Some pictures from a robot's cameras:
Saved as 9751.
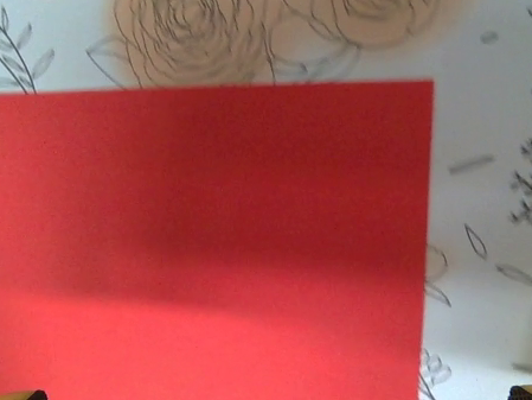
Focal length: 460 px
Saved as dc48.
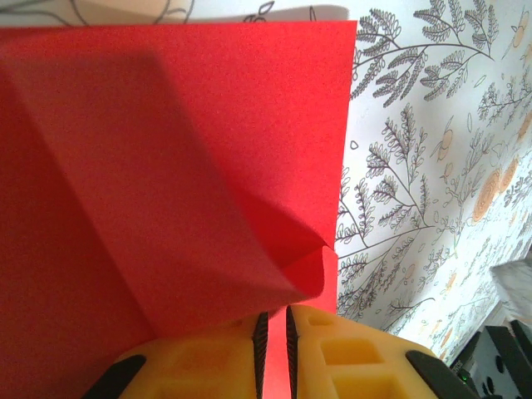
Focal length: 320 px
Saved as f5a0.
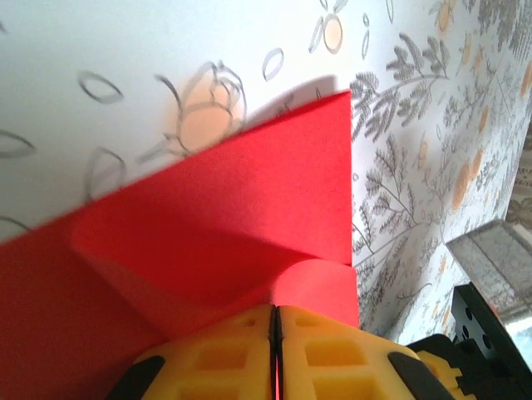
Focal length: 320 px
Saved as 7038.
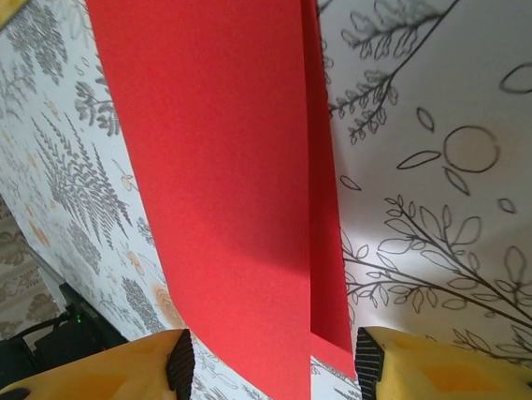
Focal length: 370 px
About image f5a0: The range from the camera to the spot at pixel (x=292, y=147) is 8 cm.
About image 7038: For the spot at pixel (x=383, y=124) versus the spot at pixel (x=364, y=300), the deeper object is the spot at pixel (x=364, y=300).
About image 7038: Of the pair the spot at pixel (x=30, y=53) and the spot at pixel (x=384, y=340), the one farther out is the spot at pixel (x=30, y=53).
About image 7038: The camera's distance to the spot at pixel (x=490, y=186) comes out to 6 cm.
